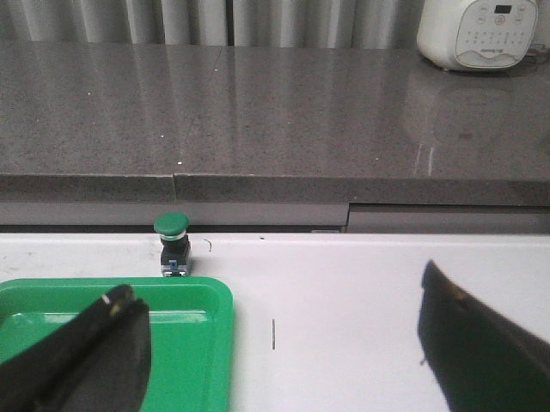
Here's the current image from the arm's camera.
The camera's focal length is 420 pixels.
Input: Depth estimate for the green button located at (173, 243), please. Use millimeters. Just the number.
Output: 473
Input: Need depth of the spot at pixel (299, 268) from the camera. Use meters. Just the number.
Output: 0.522
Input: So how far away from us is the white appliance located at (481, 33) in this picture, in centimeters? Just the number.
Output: 82.4
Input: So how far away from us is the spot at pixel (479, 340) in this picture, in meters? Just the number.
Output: 0.085
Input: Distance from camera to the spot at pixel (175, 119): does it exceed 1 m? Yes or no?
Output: no
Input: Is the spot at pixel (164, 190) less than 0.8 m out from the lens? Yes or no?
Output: yes
